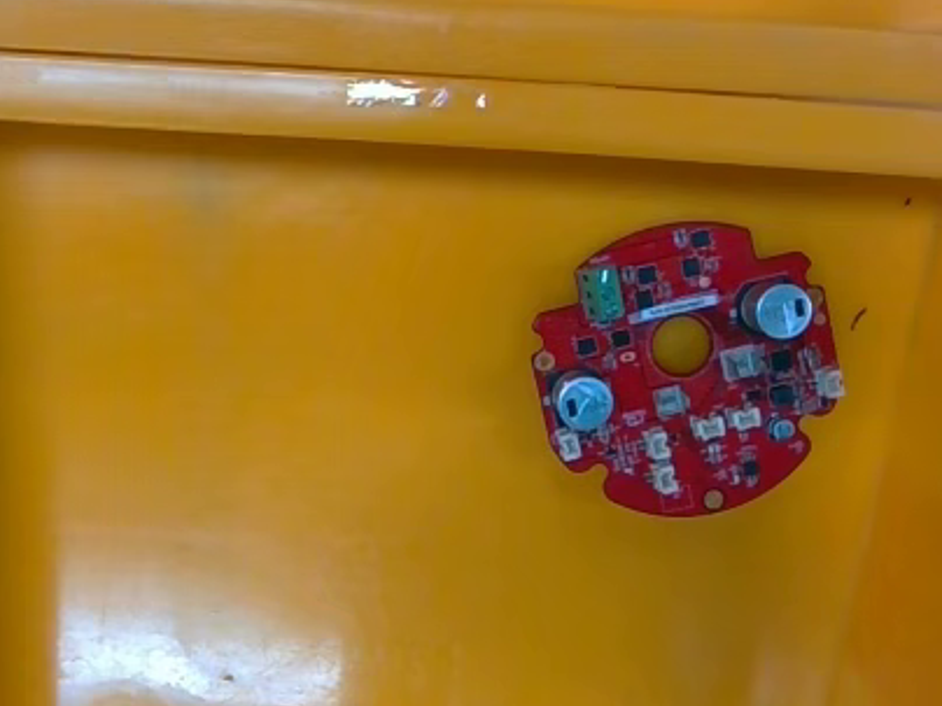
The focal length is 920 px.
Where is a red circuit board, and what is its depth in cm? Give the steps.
Location: (737, 427)
Endpoints: (541, 398), (834, 340)
Size in the image = sqrt((834 - 541)^2 + (398 - 340)^2) = 299 px
Actual size ≈ 9.0 cm
Depth = focal length * actual size / size in the image = 920 * 9.0 / 299 = 27.7 cm
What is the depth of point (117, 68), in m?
0.204
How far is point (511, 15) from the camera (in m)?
0.201
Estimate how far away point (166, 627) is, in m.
0.319
